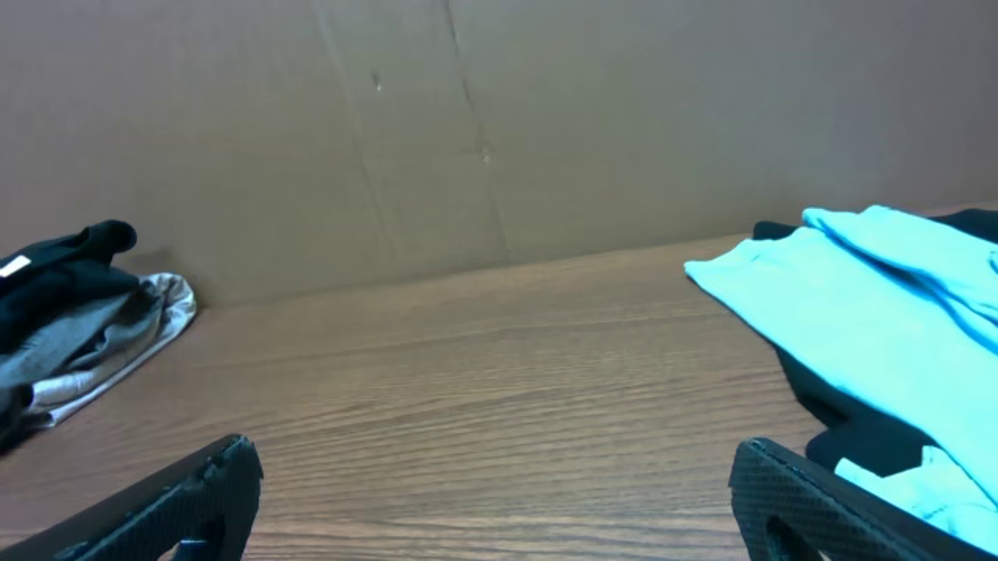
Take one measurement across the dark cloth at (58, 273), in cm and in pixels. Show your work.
Actual size ≈ 7.7 cm
Edge pixels: (43, 242), (74, 305)
Size in the image = √((74 - 43)² + (305 - 242)²) = 70 px
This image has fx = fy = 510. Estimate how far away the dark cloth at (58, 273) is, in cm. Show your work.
Depth = focal length × actual size / size in the image = 510 × 7.7 / 70 = 56.1 cm
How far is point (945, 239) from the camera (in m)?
0.463
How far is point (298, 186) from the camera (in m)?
0.643
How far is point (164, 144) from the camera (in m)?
0.638
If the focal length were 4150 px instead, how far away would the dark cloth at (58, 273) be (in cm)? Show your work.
Depth = focal length × actual size / size in the image = 4150 × 7.7 / 70 = 456.5 cm
